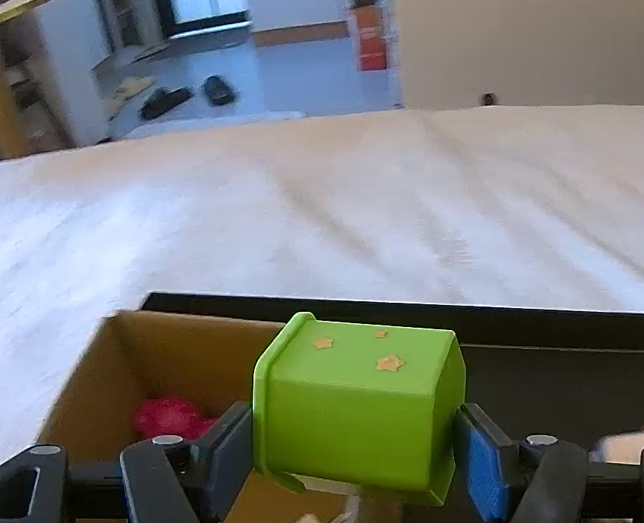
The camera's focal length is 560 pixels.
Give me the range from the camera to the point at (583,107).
61.2 centimetres

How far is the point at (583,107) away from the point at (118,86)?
219.5 centimetres

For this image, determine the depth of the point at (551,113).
61.0 centimetres

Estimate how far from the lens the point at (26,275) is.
51.4 centimetres

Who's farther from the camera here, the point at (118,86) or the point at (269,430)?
The point at (118,86)

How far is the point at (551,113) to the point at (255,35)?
229.0 centimetres

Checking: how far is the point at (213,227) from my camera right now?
52.0 centimetres

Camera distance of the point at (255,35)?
261.2 centimetres

